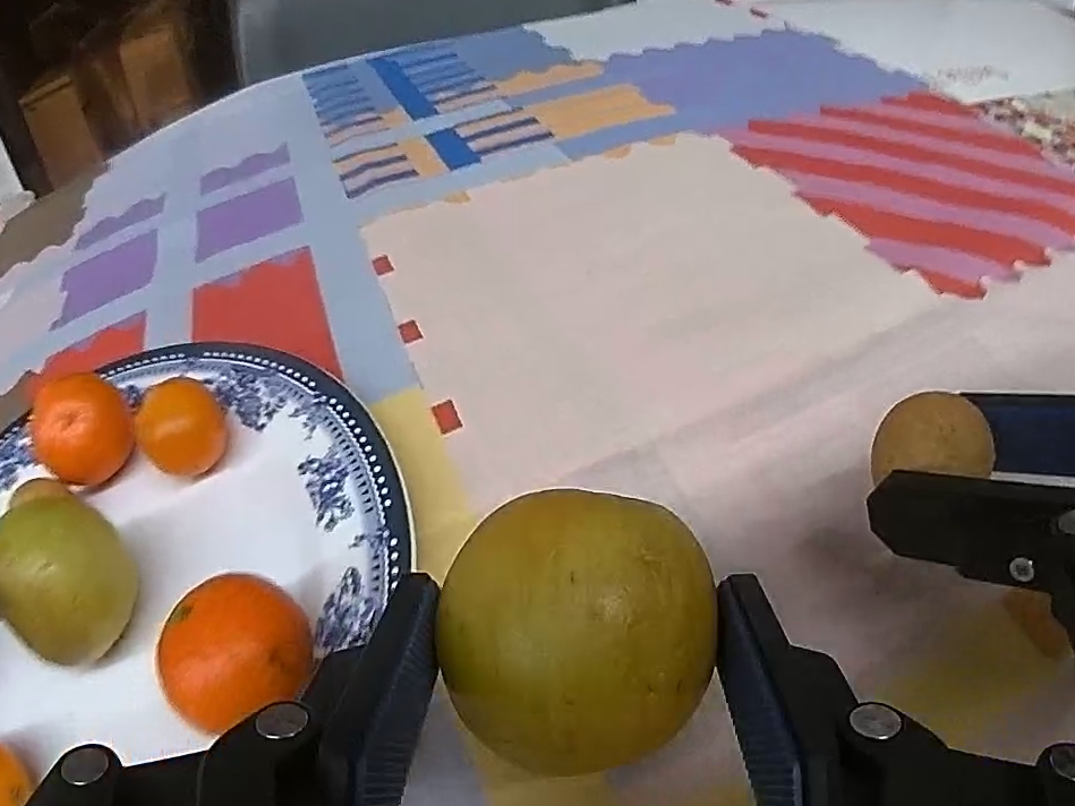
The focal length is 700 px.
Does the green fruit at (59, 575) need moving right or left to be centred horizontally in the frame?
=> right
Is the large yellow-green fruit at (574, 632) wider than 7.8 cm across?
=> nope
Is the large yellow-green fruit at (574, 632) supposed to come closer to the camera or go farther from the camera to get to the blue-patterned plate at (304, 504)?
=> farther
The green fruit at (59, 575) is where the large yellow-green fruit at (574, 632) has to end up. Which way does it move, left or right?
=> left
Someone wants to drag the large yellow-green fruit at (574, 632) to the blue-patterned plate at (304, 504). Do they drag it right or left in the picture?
=> left
